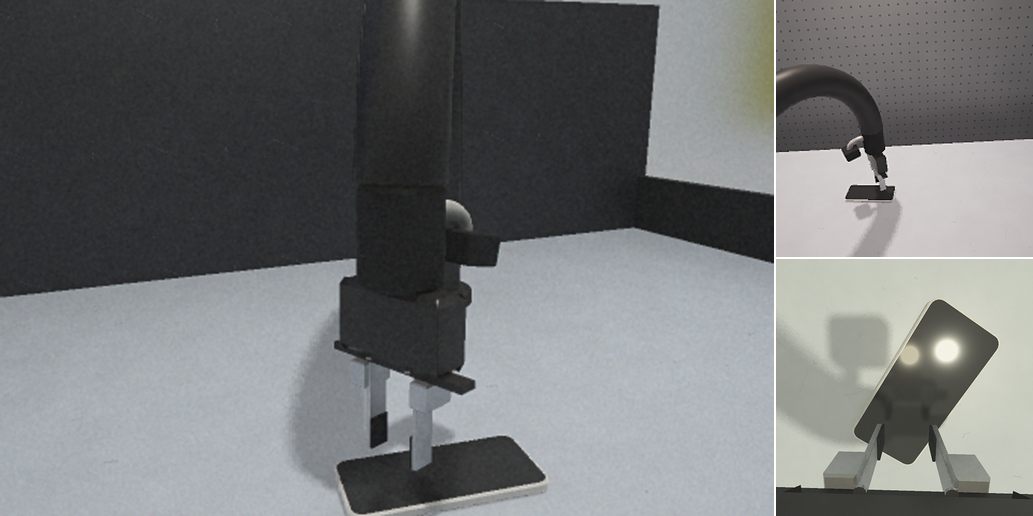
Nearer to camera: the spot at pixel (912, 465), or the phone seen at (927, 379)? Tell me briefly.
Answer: The phone seen at (927, 379), it seems.
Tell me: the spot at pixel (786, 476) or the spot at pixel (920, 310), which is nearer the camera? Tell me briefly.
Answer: the spot at pixel (920, 310)
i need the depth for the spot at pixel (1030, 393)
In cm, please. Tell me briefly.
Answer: Estimated at 15.3 centimetres.
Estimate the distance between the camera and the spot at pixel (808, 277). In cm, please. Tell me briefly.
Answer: I'd say 13.5 centimetres.
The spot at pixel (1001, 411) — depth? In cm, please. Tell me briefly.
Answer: The spot at pixel (1001, 411) sits about 15.7 centimetres away.
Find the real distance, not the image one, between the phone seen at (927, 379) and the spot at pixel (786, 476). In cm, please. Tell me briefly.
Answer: It comes to 17.9 centimetres.
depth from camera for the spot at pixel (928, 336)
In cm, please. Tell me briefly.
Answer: 13.6 centimetres, roughly.
